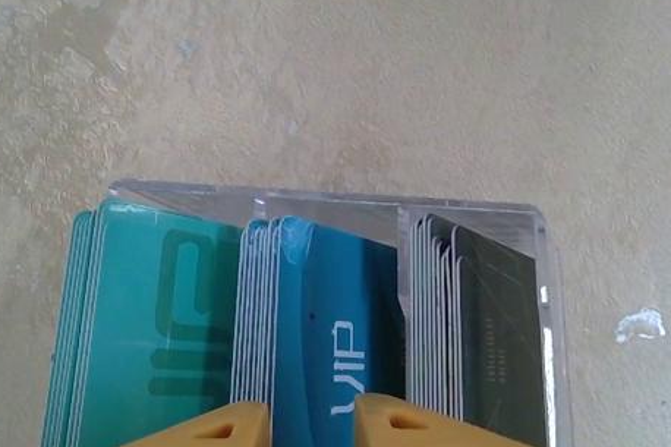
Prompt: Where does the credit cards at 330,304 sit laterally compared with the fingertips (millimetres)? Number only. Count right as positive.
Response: +5

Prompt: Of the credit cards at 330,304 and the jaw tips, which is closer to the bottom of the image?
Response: the jaw tips

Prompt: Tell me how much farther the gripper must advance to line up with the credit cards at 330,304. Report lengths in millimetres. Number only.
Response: 38

